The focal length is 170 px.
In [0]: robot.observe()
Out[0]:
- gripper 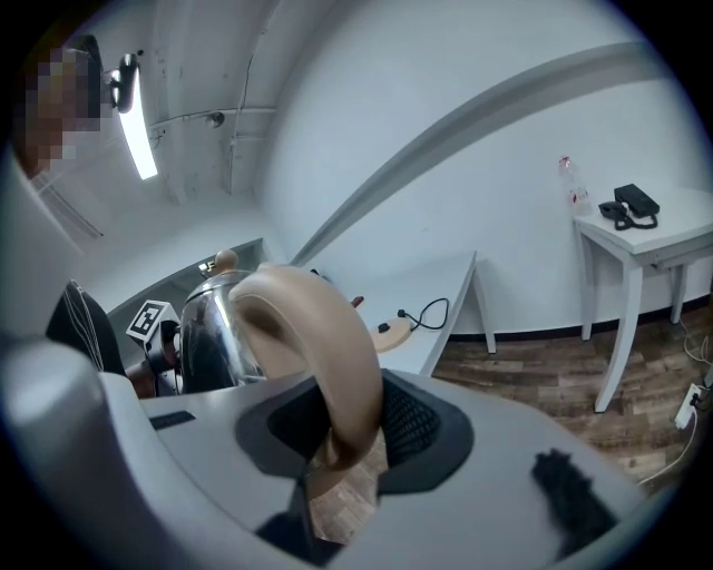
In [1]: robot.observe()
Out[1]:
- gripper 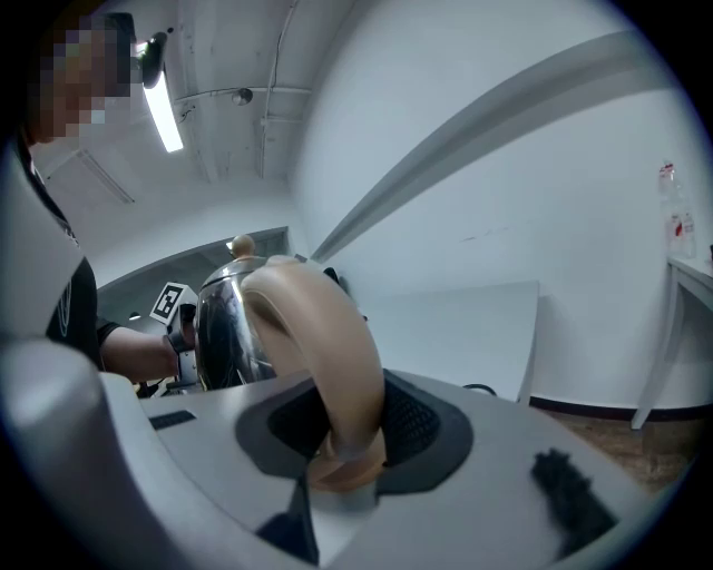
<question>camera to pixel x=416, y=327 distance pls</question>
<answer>~52.7 centimeters</answer>
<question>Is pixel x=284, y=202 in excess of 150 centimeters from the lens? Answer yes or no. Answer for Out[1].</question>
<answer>Yes</answer>
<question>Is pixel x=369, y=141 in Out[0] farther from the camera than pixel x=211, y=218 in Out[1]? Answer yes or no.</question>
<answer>No</answer>
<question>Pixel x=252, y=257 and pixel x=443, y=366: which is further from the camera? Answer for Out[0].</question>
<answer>Pixel x=252, y=257</answer>
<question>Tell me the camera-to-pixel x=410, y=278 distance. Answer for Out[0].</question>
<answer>~99.7 centimeters</answer>
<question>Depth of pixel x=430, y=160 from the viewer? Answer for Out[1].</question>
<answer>~71.1 centimeters</answer>
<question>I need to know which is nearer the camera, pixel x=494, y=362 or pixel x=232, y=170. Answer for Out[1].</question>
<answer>Pixel x=494, y=362</answer>
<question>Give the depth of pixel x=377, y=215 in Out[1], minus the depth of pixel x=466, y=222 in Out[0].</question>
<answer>35.8 centimeters</answer>
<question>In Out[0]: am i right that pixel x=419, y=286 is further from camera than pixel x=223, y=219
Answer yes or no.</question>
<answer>No</answer>
